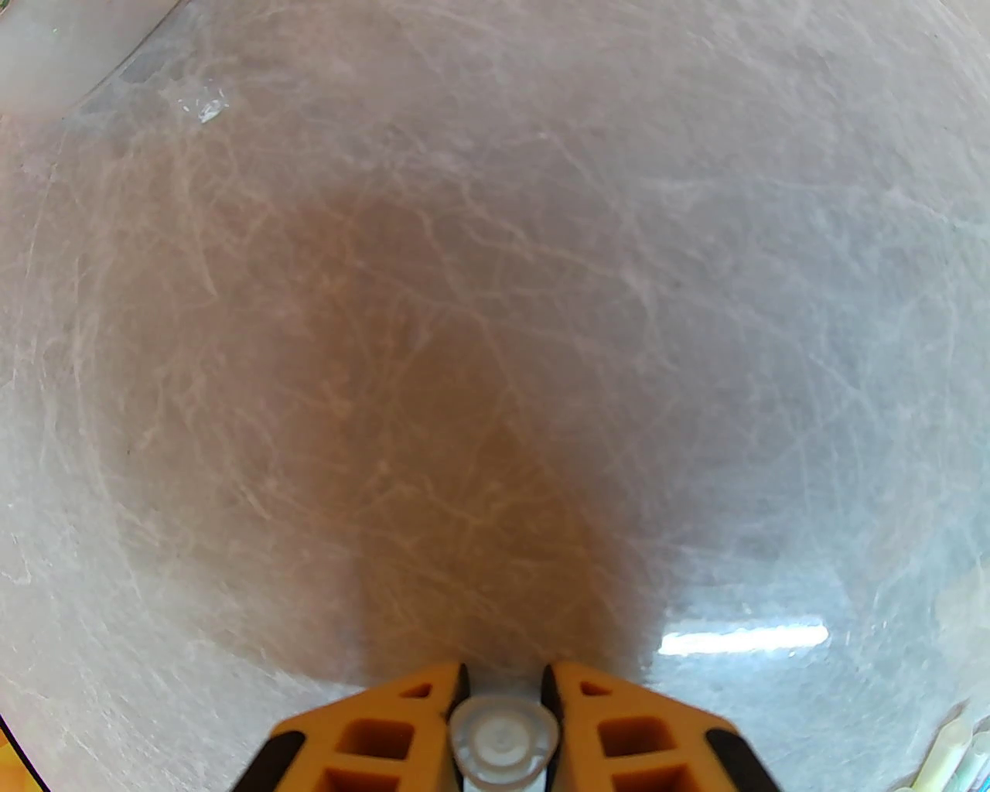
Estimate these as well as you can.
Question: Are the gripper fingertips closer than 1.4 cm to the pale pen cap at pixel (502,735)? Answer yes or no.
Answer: No

